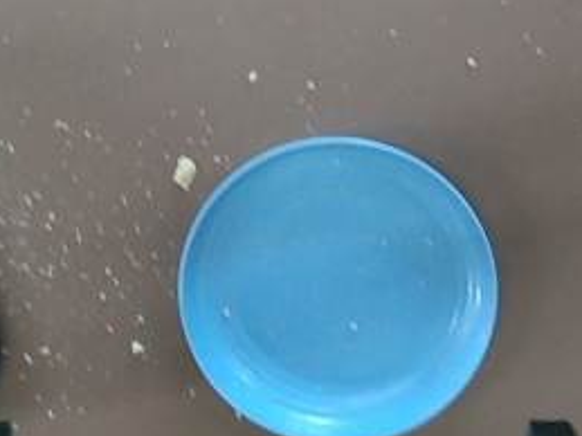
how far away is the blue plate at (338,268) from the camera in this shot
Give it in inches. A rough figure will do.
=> 22
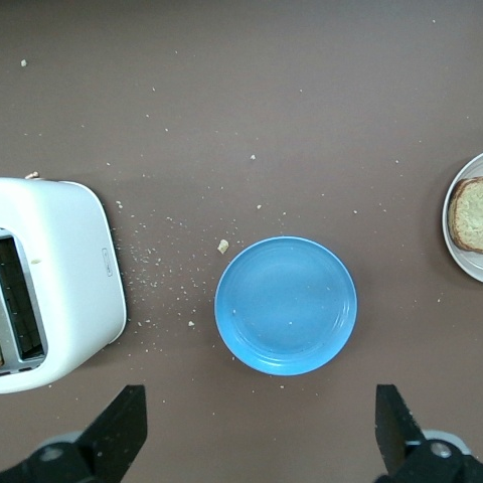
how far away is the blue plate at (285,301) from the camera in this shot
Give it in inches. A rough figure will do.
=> 22
